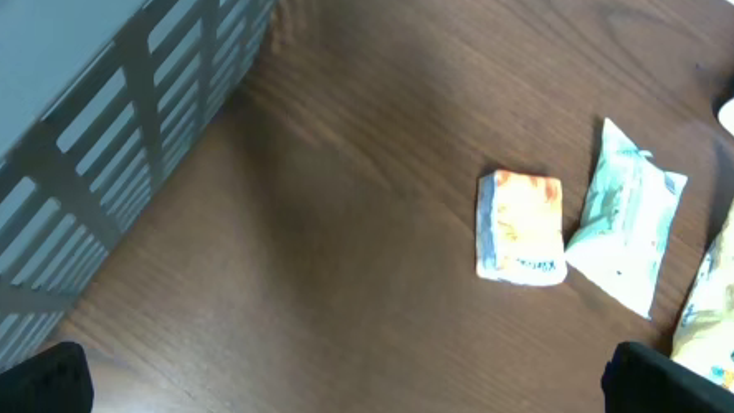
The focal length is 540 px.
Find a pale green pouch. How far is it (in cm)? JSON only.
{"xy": [615, 248], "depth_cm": 36.3}
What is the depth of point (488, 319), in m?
0.37
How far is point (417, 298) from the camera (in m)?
0.36
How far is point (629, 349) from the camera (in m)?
0.09
